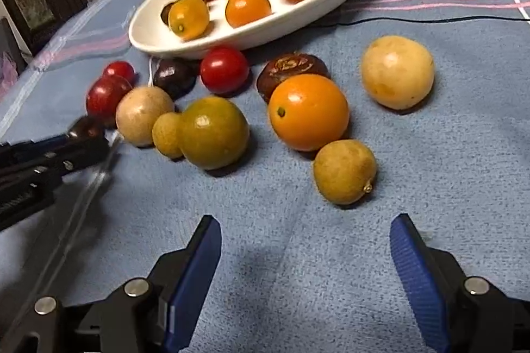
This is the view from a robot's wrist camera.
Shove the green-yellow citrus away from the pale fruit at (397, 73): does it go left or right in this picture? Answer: left
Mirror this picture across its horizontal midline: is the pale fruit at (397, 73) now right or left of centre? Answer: right
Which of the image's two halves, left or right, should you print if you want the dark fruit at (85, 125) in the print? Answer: left
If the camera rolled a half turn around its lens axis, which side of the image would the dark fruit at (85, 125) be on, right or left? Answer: right
